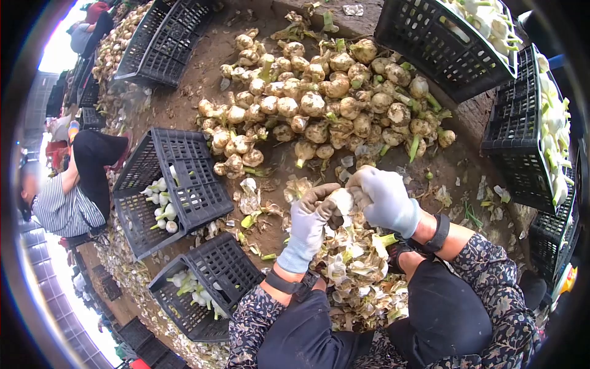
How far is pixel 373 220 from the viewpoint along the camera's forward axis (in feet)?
0.867

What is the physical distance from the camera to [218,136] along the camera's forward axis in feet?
1.599

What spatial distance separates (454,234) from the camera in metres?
0.223

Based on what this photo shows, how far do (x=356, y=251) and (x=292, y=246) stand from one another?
0.737ft

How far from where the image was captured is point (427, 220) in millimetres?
244

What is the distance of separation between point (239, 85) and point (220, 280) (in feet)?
1.953

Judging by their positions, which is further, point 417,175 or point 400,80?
point 417,175

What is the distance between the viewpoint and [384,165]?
50.6cm

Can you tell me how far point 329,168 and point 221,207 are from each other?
33.2 centimetres

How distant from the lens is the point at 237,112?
1.616 feet

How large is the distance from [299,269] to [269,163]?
340 mm

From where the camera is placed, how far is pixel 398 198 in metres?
0.253

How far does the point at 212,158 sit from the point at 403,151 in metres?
0.596

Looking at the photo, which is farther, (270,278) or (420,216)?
(270,278)

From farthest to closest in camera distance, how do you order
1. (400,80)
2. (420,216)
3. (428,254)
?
(400,80), (428,254), (420,216)

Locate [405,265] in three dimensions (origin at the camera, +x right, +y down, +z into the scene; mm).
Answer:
(255, 211, 394)

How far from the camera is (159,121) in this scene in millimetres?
638

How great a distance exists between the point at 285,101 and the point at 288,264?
1.129 ft

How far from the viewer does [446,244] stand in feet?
0.741

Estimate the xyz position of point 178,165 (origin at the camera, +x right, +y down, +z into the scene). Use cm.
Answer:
(-33.4, -4.3, 42.4)

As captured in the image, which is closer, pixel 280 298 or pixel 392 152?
pixel 280 298

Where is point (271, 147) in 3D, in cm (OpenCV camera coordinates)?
(-9.7, -10.1, 54.9)

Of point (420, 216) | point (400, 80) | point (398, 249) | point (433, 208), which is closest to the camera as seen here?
point (420, 216)
